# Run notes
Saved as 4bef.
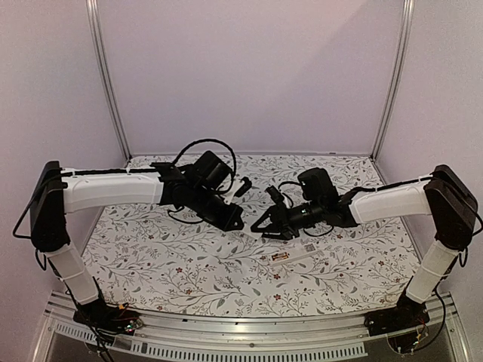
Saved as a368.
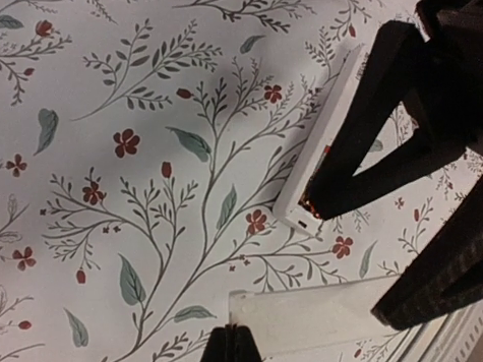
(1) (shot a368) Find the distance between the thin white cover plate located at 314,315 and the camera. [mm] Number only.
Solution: 97
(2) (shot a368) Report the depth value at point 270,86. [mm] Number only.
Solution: 233
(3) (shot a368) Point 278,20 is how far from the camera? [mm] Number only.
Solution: 239
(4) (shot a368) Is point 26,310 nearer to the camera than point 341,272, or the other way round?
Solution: point 26,310
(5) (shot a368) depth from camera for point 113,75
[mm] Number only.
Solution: 196
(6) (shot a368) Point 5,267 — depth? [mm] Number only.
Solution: 167
